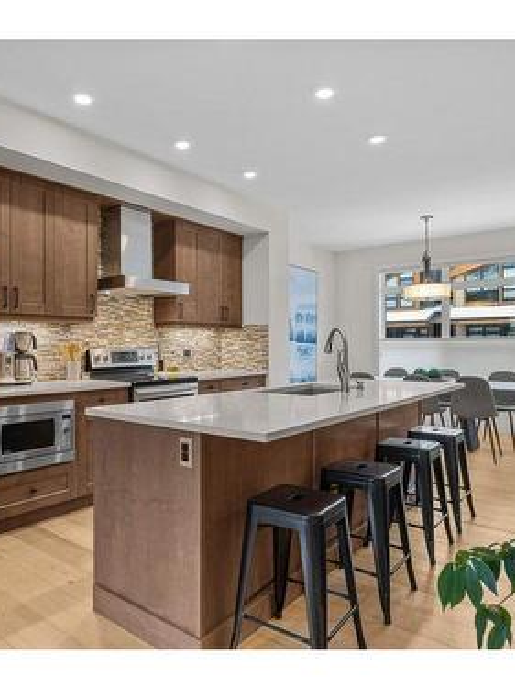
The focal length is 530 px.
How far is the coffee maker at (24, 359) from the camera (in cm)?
384.1
